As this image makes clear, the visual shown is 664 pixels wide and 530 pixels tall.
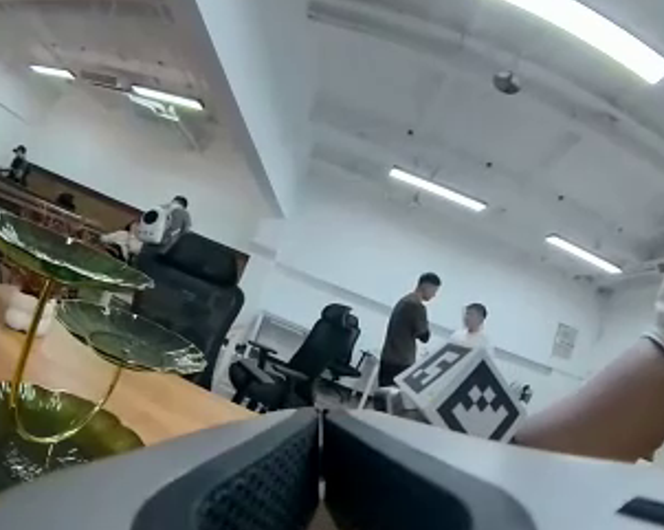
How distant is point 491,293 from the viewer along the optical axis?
4878mm

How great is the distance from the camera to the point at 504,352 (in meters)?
4.737

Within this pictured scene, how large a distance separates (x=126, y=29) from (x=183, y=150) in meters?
2.005

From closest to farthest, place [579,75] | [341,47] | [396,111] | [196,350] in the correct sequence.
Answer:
[196,350] < [579,75] < [341,47] < [396,111]

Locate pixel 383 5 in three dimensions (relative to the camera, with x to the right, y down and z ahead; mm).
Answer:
(460, -2151, 2319)

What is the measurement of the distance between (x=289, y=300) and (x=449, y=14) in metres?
3.943

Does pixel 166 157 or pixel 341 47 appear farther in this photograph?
pixel 166 157

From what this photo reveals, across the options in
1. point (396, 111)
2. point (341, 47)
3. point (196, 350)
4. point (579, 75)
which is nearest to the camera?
point (196, 350)

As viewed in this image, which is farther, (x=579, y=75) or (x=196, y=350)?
(x=579, y=75)

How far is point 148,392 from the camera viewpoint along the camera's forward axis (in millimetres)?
609

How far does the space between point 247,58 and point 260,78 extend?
1.050 ft

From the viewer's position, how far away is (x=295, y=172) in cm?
442.5

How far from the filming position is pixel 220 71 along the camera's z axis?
1.814 meters

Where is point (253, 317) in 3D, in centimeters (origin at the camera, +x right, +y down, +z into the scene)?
(-113.5, 78.0, 474.6)

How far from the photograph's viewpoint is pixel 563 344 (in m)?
4.794

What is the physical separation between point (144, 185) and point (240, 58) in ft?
11.990

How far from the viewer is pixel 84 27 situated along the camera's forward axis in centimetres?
328.2

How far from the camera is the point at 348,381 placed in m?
4.588

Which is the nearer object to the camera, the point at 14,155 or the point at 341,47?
the point at 341,47

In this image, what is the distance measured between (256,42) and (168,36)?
2.282m

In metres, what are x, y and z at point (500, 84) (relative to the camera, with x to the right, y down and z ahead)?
(1.124, -1.175, 1.909)

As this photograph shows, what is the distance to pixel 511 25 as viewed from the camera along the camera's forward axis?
2.074 metres

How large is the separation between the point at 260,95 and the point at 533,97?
234.9cm
